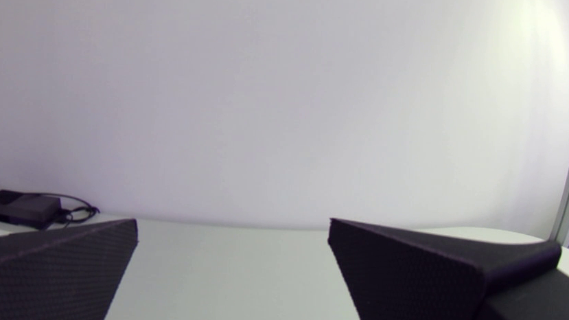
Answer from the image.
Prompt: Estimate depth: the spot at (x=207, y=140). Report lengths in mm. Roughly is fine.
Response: 788 millimetres

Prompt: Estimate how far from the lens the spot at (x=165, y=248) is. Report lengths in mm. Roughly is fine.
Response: 682 millimetres

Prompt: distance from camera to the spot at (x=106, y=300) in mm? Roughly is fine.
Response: 77 millimetres

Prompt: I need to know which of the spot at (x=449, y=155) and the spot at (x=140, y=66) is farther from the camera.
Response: the spot at (x=449, y=155)

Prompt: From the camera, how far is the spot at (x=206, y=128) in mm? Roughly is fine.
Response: 780 millimetres

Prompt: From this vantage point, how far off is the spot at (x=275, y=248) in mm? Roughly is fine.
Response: 750 millimetres

